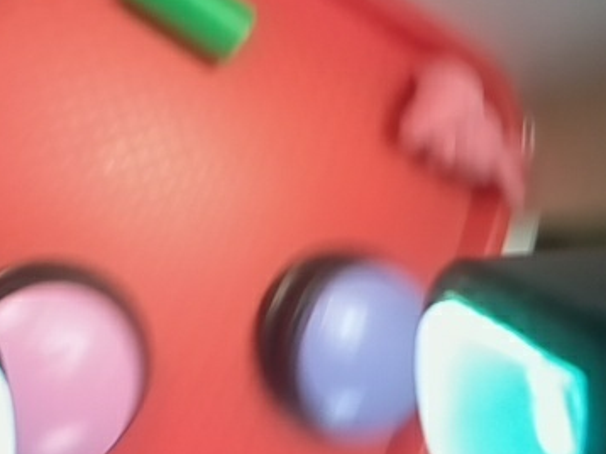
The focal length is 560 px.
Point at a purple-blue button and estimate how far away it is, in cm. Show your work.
Pixel: (341, 317)
Edge pixels: (334, 435), (345, 258)
Size in pixels = √((345 - 334)² + (435 - 258)²) = 177 px
Actual size ≈ 8.0 cm
Depth = focal length × actual size / size in pixels = 560 × 8.0 / 177 = 25.3 cm
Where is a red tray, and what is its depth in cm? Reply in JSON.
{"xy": [36, 126], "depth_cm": 24.7}
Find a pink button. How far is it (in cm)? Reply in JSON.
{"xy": [70, 346], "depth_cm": 21.0}
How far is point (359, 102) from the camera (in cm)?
30.5
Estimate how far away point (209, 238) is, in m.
0.267
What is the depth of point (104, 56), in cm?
26.2
